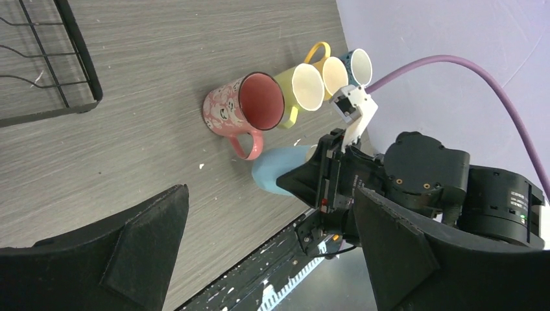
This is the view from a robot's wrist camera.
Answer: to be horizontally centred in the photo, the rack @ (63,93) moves right.
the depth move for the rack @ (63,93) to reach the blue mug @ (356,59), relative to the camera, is farther
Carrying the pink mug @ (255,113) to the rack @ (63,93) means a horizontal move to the left in the frame.
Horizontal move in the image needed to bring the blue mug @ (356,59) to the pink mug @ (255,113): left.
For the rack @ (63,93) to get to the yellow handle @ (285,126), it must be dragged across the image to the right.
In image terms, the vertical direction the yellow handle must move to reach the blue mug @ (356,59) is up.
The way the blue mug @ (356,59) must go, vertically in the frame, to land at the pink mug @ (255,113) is down.
